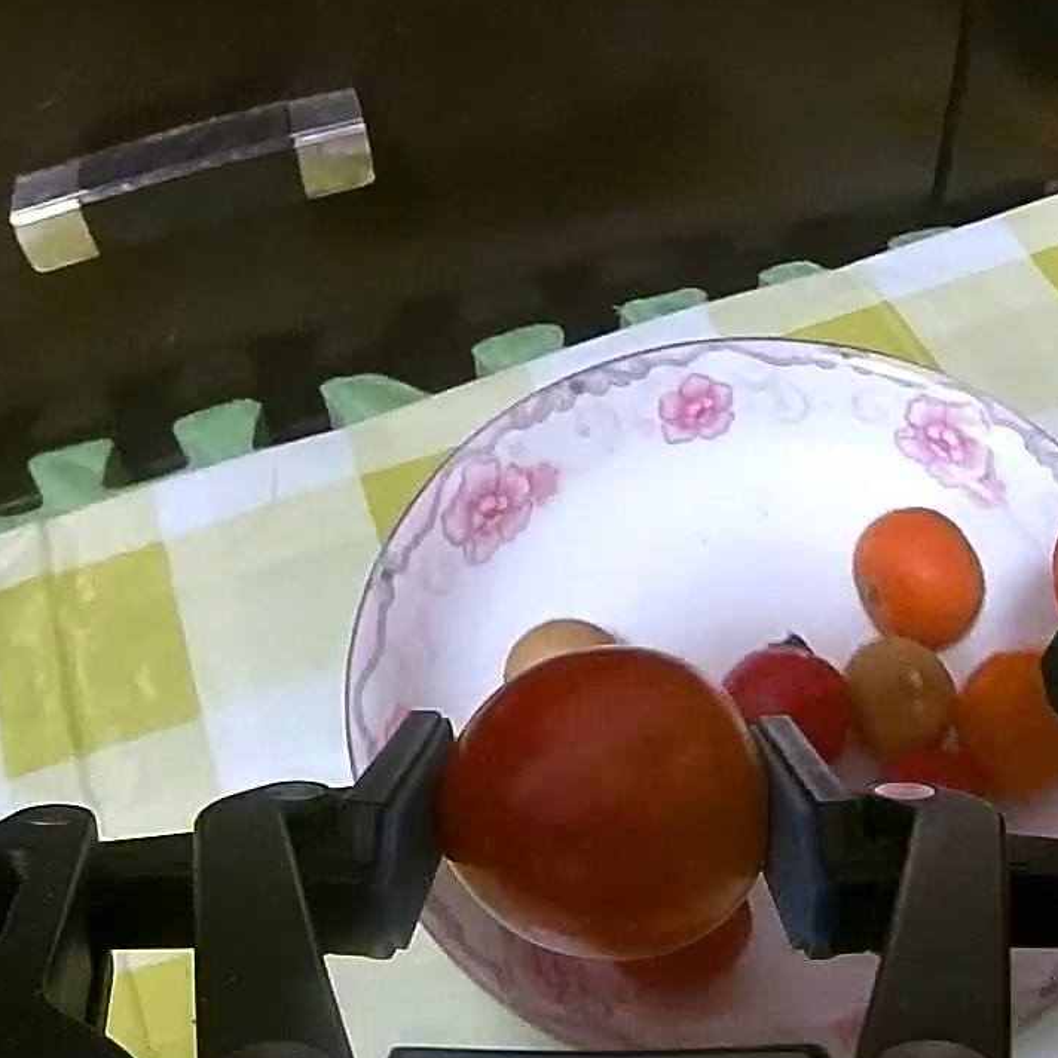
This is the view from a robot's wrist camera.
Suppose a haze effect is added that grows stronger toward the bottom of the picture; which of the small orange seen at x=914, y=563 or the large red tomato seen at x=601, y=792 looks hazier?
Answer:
the large red tomato
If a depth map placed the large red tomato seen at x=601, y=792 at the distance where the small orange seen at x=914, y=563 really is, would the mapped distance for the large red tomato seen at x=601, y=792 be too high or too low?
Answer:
too high
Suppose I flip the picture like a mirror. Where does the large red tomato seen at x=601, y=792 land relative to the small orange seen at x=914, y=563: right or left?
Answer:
right
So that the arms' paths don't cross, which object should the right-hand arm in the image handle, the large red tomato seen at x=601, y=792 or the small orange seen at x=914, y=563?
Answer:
the small orange
